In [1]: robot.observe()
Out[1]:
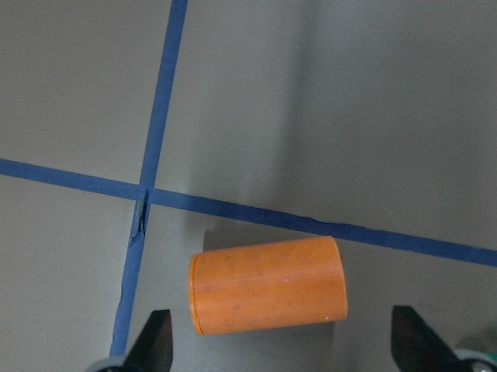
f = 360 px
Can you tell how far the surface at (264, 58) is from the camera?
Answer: 22.3 centimeters
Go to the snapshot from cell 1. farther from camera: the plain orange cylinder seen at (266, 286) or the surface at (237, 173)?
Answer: the surface at (237, 173)
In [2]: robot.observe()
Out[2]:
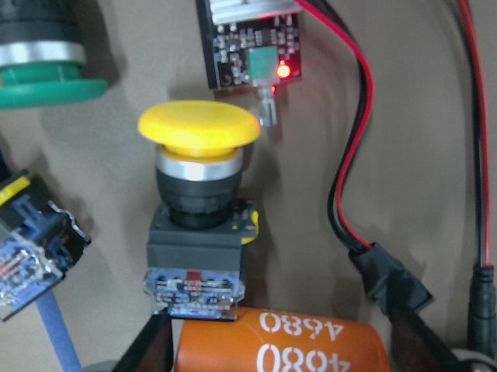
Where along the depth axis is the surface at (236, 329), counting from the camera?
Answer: 13.4 centimeters
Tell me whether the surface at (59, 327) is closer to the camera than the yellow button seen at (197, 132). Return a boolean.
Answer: false
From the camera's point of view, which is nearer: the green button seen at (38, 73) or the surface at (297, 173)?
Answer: the green button seen at (38, 73)
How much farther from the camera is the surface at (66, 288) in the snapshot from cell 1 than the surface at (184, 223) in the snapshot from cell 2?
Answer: 11.0 centimeters
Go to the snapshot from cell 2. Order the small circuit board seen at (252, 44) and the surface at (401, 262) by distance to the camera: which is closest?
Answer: the small circuit board seen at (252, 44)
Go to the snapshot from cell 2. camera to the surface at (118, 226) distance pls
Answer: 15.6 centimeters
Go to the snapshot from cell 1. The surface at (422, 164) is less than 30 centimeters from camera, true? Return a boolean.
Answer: true
